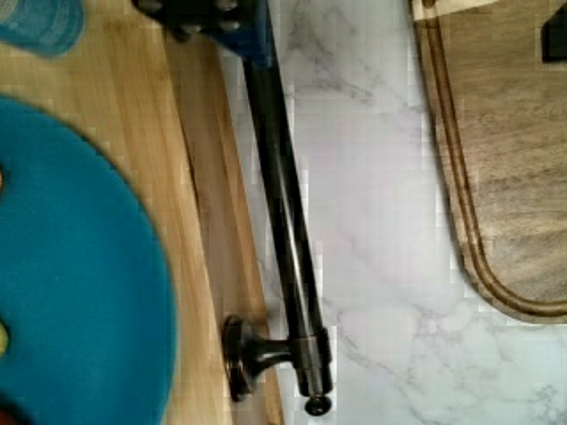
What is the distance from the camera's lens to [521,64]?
36.7 centimetres

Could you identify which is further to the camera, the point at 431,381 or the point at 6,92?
the point at 431,381

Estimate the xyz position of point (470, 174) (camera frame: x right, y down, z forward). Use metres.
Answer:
(0.130, -0.026, 0.376)

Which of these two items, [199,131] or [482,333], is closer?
[199,131]

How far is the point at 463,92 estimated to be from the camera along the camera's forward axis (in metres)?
0.37

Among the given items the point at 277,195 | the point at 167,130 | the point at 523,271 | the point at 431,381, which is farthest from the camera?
the point at 431,381

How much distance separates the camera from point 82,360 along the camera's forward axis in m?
0.30

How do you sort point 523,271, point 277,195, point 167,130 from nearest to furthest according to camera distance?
1. point 167,130
2. point 277,195
3. point 523,271

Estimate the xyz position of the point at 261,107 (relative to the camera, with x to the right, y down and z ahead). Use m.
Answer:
(-0.013, -0.062, 0.319)

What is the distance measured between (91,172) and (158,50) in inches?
2.84

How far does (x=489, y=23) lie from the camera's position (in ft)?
1.21

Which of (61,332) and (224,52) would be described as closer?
(61,332)

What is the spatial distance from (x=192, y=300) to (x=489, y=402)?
0.25 m

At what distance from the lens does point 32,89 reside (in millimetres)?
295

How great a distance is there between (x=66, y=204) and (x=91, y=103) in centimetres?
5.5

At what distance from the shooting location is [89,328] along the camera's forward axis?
29.7 centimetres

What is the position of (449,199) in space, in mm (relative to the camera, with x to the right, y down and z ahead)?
(116, -9, 381)

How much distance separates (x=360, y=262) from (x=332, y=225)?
3.5 cm

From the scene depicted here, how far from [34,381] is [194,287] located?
10.4 centimetres

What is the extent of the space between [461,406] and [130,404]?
24.5 cm

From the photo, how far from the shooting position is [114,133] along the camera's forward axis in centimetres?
29.0

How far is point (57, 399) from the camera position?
30.2 cm

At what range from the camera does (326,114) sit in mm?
403
